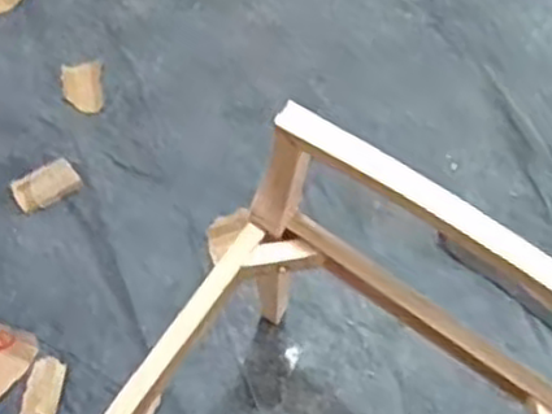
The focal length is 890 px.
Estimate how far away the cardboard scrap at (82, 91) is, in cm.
162.3
